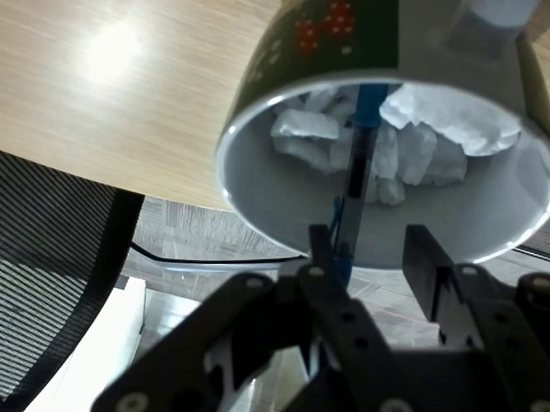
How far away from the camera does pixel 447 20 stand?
109mm

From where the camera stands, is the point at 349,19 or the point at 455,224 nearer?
the point at 349,19

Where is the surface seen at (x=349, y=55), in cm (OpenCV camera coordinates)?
(2.0, -4.0, 11.2)

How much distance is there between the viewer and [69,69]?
263 millimetres

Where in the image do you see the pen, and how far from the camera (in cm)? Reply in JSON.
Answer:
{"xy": [356, 177], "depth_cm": 18.4}

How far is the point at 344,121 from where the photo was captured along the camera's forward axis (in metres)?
0.19

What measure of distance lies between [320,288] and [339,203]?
7.8 centimetres

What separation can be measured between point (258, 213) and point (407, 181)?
7.2 centimetres

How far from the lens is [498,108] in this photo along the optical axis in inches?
4.18

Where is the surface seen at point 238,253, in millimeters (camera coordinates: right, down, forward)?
(-224, 292, 2572)

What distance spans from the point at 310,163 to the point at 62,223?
509 millimetres

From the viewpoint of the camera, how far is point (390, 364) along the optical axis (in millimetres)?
80

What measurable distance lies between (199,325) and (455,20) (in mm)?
98

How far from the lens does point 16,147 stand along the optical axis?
1.160ft

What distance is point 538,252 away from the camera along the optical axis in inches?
70.61

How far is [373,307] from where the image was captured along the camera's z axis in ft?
9.47

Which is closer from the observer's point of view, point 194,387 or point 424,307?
point 194,387

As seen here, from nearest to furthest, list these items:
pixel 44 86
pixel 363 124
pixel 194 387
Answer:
pixel 194 387, pixel 363 124, pixel 44 86
